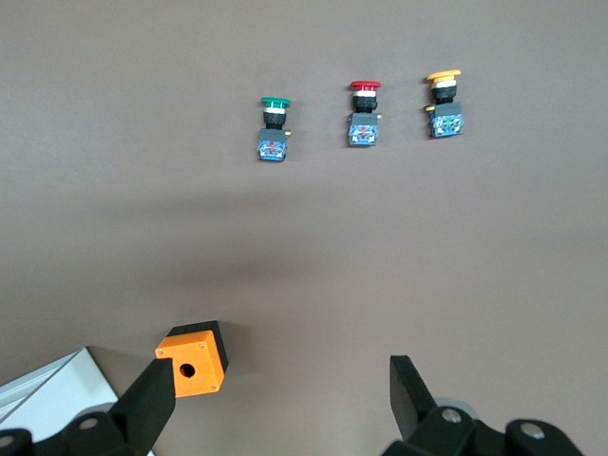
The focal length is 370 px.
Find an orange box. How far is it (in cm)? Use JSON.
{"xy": [192, 358], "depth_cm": 49.2}
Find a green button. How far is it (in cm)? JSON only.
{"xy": [275, 129], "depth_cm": 46.0}
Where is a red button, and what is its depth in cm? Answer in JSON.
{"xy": [363, 113], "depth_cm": 45.2}
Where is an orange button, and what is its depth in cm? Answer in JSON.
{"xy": [443, 103], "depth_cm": 45.5}
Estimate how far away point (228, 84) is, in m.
0.474
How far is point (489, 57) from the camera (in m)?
0.457
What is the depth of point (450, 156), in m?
0.486
